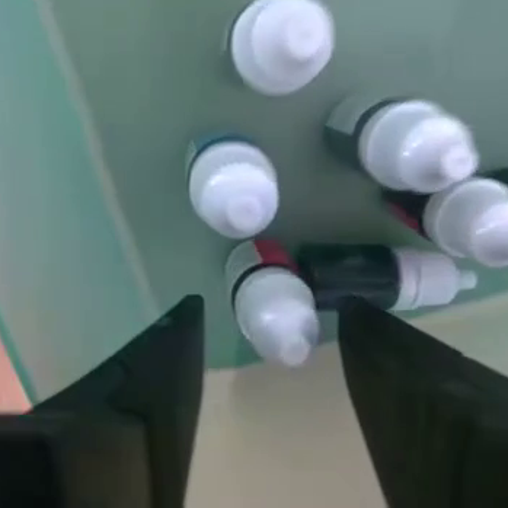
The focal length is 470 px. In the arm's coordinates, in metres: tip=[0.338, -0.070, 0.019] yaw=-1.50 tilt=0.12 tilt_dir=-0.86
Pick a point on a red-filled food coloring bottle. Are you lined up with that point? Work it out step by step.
Red-filled food coloring bottle: at (272, 304)
Going straight down, the gripper lands at: (263, 325)
Error right in the image ≈ 0.001 m
Error up in the image ≈ 0.008 m
Image right, in the arm's axes = (cos(yaw), sin(yaw)) = (cos(-1.50), sin(-1.50)) = (0.071, -0.997)
Image up, in the arm's axes = (-sin(yaw), cos(yaw)) = (0.997, 0.071)
Move = error right × image right + error up × image up = 0.001 × (0.071, -0.997) + 0.008 × (0.997, 0.071) = (0.008, 0.000) m
Target = tip + move = (0.338, -0.070) + (0.008, 0.000) = (0.346, -0.070) m
Length of the move = √(0.008² + 0.000²) = 0.008 m
Lined up (within 0.02 m)? 0.008 < 0.02, so yes
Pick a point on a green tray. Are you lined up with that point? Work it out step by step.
Green tray: at (89, 203)
Going straight down, the gripper lands at: (263, 325)
Error right in the image ≈ -0.042 m
Error up in the image ≈ 0.023 m
Image right, in the arm's axes = (cos(yaw), sin(yaw)) = (cos(-1.50), sin(-1.50)) = (0.071, -0.997)
Image up, in the arm's axes = (-sin(yaw), cos(yaw)) = (0.997, 0.071)
Move = error right × image right + error up × image up = -0.042 × (0.071, -0.997) + 0.023 × (0.997, 0.071) = (0.020, 0.044) m
Target = tip + move = (0.338, -0.070) + (0.020, 0.044) = (0.358, -0.026) m
Length of the move = √(0.020² + 0.044²) = 0.048 m
Lined up (within 0.02 m)? 0.048 ≥ 0.02, so no
